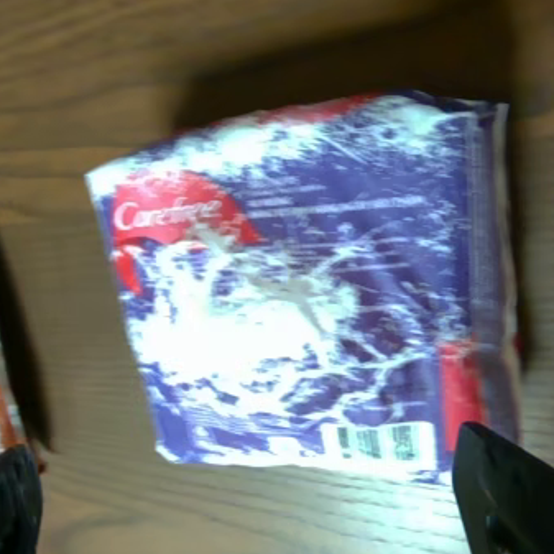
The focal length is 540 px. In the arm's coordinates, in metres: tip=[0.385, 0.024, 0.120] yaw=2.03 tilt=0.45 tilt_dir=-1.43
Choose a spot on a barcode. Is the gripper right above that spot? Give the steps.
Barcode: at (401, 443)
Where the gripper would land: (331, 343)
Offset right in the picture ≈ 0.022 m
Offset up in the picture ≈ -0.031 m
Picture right, in the arm's axes = (cos(yaw), sin(yaw)) = (cos(2.03), sin(2.03)) = (-0.443, 0.896)
Picture up, in the arm's axes = (-sin(yaw), cos(yaw)) = (-0.896, -0.443)
Move = offset right × picture right + offset up × picture up = 0.022 × (-0.443, 0.896) + (-0.031) × (-0.896, -0.443) = (0.018, 0.033) m
Target = tip + move = (0.385, 0.024) + (0.018, 0.033) = (0.403, 0.057) m
Length of the move = √(0.018² + 0.033²) = 0.038 m
Lined up (within 0.02 m)? 0.038 ≥ 0.02, so no
